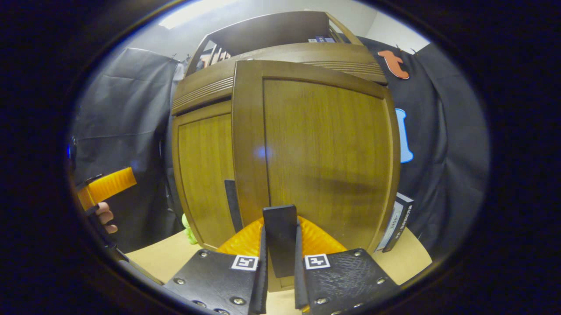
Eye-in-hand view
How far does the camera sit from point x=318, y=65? Point x=318, y=65 sits about 20.4 centimetres away.
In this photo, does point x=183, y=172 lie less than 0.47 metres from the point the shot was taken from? Yes.
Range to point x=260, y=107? 14.7 centimetres from the camera.
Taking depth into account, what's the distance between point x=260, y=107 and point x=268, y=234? I'd say 15.1 centimetres.
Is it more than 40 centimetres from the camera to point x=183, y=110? No.
